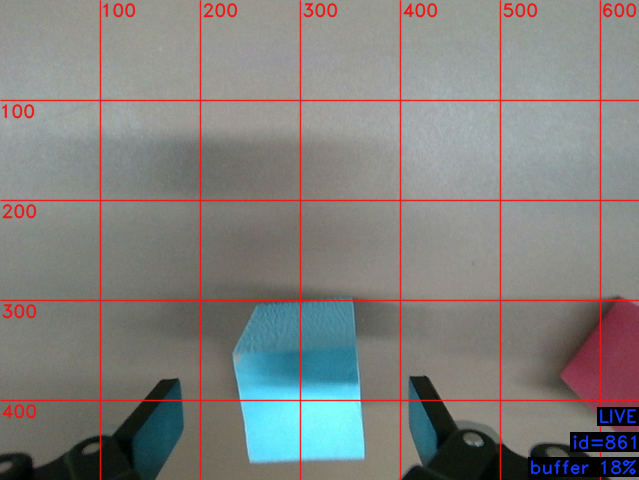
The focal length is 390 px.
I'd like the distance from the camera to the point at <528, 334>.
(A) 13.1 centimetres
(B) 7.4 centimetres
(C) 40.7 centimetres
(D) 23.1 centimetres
(D)
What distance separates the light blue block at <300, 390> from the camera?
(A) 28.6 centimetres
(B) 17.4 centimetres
(B)
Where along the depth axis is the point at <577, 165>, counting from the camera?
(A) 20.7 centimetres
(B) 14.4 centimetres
(A)
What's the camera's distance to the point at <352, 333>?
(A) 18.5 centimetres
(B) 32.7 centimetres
(A)
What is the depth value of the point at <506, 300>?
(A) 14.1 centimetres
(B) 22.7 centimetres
(B)
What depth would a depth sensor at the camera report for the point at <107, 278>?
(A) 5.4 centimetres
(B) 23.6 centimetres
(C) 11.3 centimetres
(B)
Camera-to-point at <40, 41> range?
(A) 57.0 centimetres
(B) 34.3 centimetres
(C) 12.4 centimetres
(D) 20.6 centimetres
(D)
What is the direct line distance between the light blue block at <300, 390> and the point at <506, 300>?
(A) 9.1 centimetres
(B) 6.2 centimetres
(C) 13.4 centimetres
(C)
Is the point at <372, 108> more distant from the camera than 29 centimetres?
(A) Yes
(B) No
(B)
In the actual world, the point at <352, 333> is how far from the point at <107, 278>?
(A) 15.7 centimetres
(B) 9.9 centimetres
(A)
